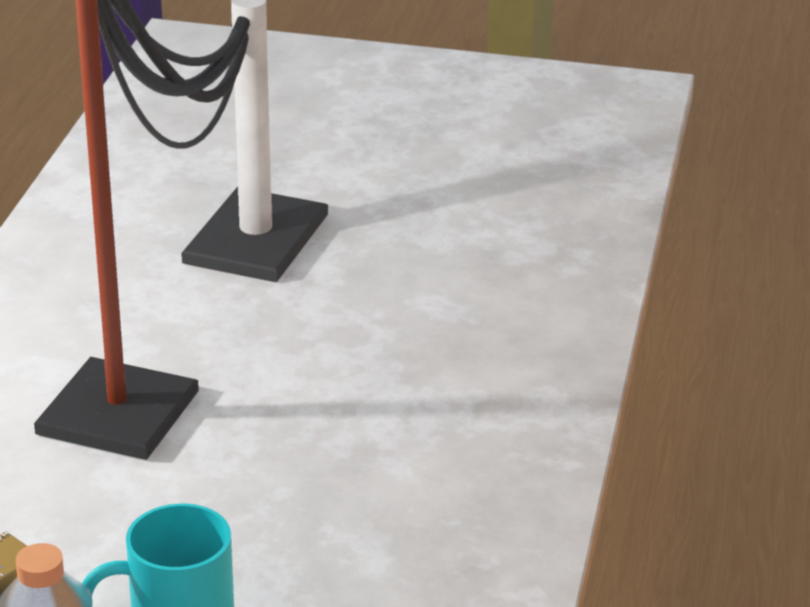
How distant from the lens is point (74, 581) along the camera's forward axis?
4.614 feet

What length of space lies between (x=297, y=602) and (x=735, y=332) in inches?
76.45

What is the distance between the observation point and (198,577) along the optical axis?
1.429 metres

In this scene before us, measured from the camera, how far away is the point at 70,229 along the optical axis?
6.510 feet

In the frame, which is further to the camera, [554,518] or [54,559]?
[554,518]

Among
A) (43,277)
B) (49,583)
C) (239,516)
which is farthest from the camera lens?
(43,277)

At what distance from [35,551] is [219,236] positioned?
60.3cm

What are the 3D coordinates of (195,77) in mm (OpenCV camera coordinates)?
(-171, -185, 1759)

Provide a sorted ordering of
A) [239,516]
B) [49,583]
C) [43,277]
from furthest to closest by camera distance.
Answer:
[43,277]
[239,516]
[49,583]

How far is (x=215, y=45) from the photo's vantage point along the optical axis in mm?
2308

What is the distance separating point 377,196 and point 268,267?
0.180 metres

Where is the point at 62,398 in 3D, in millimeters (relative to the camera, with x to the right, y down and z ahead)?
(-277, 77, 1734)

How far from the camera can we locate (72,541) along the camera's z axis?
160.7 cm

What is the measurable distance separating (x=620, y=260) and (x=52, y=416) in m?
0.547

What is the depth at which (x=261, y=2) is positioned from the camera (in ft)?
6.025

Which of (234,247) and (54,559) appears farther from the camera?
(234,247)

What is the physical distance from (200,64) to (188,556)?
1.483ft

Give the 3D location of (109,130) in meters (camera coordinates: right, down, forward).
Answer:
(-0.295, -0.174, 2.146)

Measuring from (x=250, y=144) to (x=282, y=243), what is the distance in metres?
0.099

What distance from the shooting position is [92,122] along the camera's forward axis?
5.208 ft

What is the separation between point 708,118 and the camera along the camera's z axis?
3.989 meters

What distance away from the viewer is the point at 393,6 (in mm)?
4382
